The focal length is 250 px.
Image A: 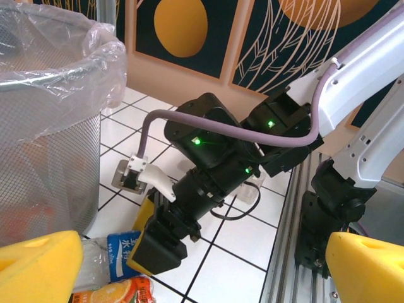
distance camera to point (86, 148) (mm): 300
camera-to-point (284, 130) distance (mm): 265
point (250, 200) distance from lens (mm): 524
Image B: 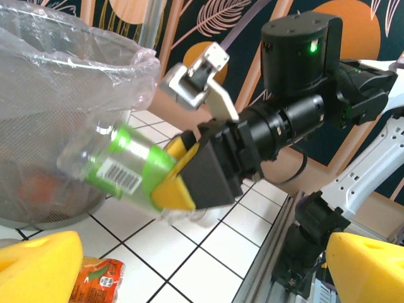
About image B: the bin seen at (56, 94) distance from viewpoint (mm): 271
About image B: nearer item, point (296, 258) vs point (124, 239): point (124, 239)
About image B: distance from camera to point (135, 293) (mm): 357
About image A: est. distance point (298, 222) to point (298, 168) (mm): 196
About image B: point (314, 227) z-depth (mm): 459
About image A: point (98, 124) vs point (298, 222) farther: point (298, 222)
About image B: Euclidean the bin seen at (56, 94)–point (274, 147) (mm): 238
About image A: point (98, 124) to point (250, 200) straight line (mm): 341
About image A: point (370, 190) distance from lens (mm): 393
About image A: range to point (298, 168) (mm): 661
